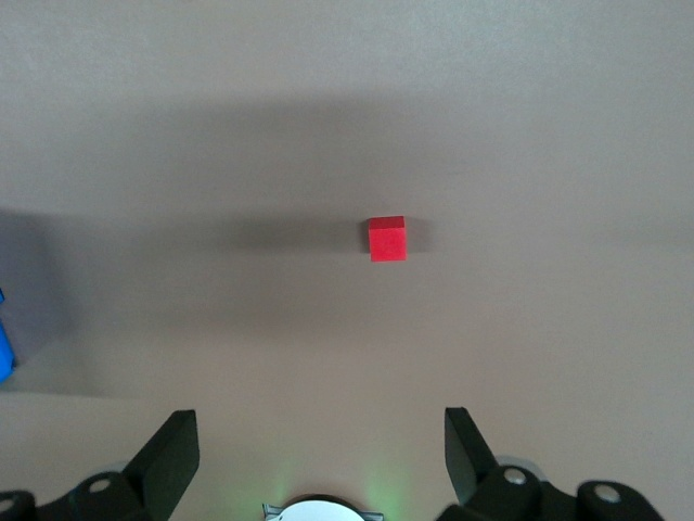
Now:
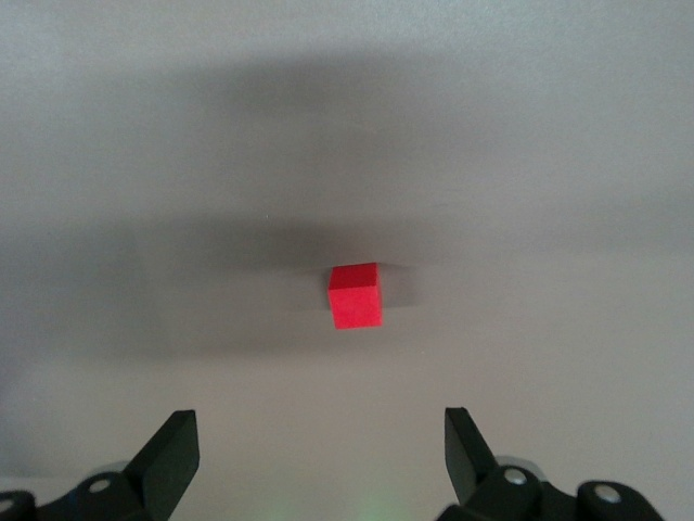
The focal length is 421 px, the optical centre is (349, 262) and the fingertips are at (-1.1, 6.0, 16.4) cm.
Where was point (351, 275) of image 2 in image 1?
[383, 223]
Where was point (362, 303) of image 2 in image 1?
[393, 241]
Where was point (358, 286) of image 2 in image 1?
[390, 227]
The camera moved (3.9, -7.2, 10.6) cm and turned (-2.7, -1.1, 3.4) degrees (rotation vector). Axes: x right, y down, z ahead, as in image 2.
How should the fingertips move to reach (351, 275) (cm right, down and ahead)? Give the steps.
Match in image 1: (383, 223)
Lens distortion: small
Without the rotation = (383, 223) rotated by (2.7, 1.1, -3.4) degrees = (388, 201)
Disparity in y = 201 - 275 = -74 px
Pixels from centre = 201 - 262 = -61 px
Depth = (focal length * move down - pixels from centre * move ahead) / disparity = (421 * (-7.2) - (-61) * 10.6) / (-74) = (-3031.2 - (-646.6)) / (-74) = -2384.6 / (-74) = 32.2 cm
Right of the camera = (x - centre x) * depth / focal length = (351 - 349) * 32.2 / 421 = 0.2 cm
Down from the camera = (y - centre y) * depth / focal length = (275 - 262) * 32.2 / 421 = 1.0 cm
From the fingertips = (right, down, depth) - fingertips = (0.2, 1.0, 32.2) - (-1.1, 6.0, 16.4) = (1.3, -5.0, 15.8) cm
Would the fingertips close on that exact spot? no
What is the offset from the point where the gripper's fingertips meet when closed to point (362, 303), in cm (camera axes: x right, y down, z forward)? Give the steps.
Match in image 1: (393, 241)
Lens distortion: small
Without the rotation = (393, 241) rotated by (2.7, 1.1, -3.4) degrees = (399, 218)
Disparity in y = 218 - 303 = -85 px
Pixels from centre = 218 - 262 = -44 px
Depth = (focal length * move down - pixels from centre * move ahead) / disparity = (421 * (-7.2) - (-44) * 10.6) / (-85) = (-3031.2 - (-466.4)) / (-85) = -2564.8 / (-85) = 30.2 cm
Right of the camera = (x - centre x) * depth / focal length = (362 - 349) * 30.2 / 421 = 0.9 cm
Down from the camera = (y - centre y) * depth / focal length = (303 - 262) * 30.2 / 421 = 2.9 cm
From the fingertips = (right, down, depth) - fingertips = (0.9, 2.9, 30.2) - (-1.1, 6.0, 16.4) = (2.0, -3.1, 13.8) cm
Would the fingertips close on that exact spot? no
